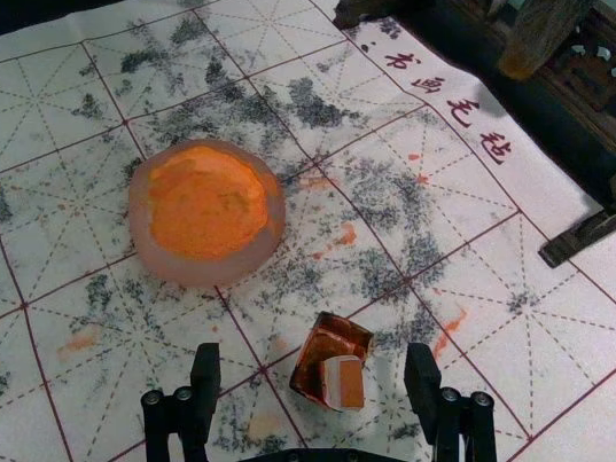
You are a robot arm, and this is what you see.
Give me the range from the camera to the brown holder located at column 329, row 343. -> 0.210 m
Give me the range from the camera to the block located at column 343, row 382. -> 0.189 m
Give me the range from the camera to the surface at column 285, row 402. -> 0.232 m
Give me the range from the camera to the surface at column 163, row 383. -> 0.232 m
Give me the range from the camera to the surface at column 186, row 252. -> 0.253 m
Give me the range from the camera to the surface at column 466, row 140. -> 0.318 m
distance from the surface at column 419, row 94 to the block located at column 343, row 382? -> 0.235 m
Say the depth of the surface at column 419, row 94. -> 0.340 m
